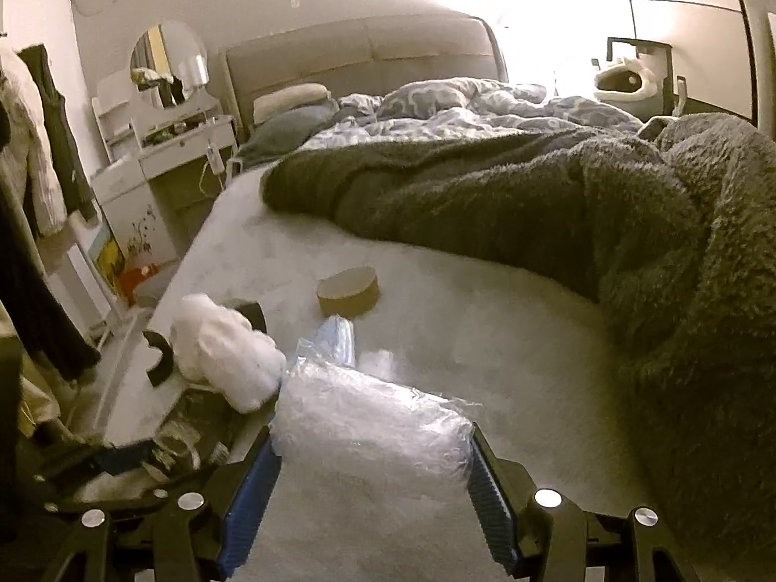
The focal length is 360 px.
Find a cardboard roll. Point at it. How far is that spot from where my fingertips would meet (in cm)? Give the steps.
Where the fingertips would meet: at (371, 435), depth ≈ 12.9 cm
Cardboard roll: at (347, 292), depth ≈ 28.8 cm
Forward = object depth − fingertip depth = 28.8 − 12.9 = 15.9 cm
Right of the fingertips ≈ -1.9 cm
Down from the fingertips ≈ -7.2 cm
Distance = √(forward² + right² + down²) = √(15.9² + (-1.9)² + (-7.2)²) = 17.6 cm
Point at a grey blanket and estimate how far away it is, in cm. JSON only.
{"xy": [660, 236], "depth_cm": 12.6}
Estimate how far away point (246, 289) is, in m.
0.374
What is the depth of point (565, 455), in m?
0.157
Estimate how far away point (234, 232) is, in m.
0.553
